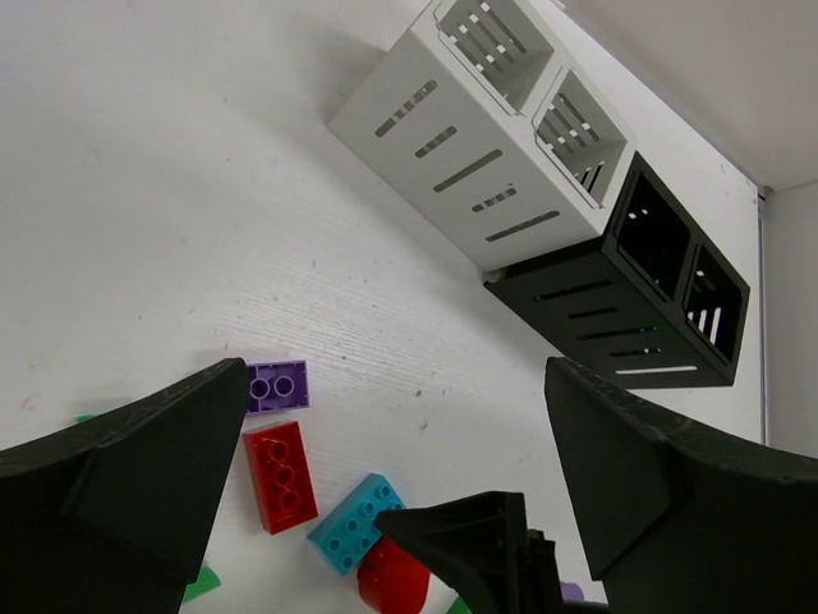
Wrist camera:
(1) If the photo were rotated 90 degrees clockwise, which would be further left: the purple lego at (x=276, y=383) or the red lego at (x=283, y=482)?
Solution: the red lego
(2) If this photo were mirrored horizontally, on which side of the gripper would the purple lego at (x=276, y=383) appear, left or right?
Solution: right
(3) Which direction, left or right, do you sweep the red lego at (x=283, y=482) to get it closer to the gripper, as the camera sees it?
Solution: right
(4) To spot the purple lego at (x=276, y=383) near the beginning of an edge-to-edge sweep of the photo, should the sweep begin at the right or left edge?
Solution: left
